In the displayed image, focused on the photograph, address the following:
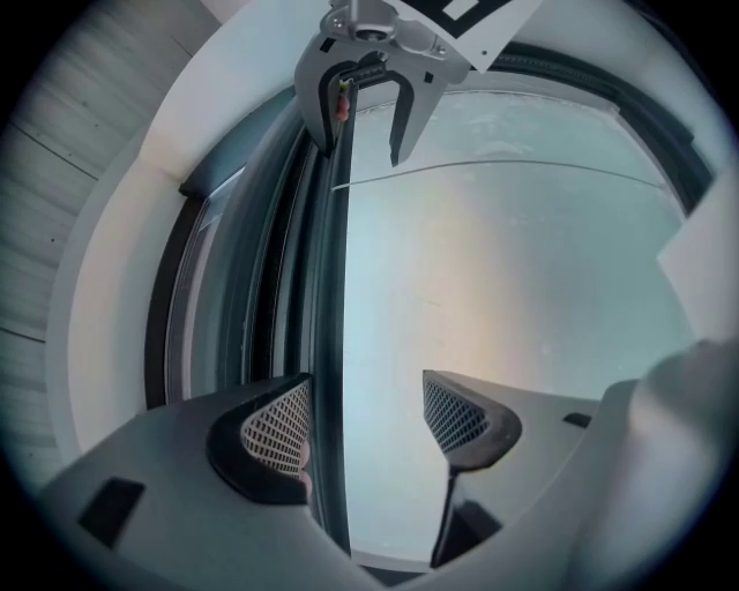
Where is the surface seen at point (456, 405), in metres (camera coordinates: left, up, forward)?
(-0.034, -0.044, 0.057)

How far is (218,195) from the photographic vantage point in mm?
482

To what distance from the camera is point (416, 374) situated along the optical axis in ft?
0.524

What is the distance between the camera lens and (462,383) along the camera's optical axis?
6.1cm

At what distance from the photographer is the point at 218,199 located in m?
0.479

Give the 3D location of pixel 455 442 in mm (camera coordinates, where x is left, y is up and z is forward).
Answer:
(-34, -61, 54)

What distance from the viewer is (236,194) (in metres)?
0.123

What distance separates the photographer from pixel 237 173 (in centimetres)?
43.6

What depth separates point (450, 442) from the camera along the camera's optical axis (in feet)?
0.185

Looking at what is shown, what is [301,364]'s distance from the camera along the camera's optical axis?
0.325 ft

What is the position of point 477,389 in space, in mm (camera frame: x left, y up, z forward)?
(-40, -36, 54)

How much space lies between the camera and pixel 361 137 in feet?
0.886
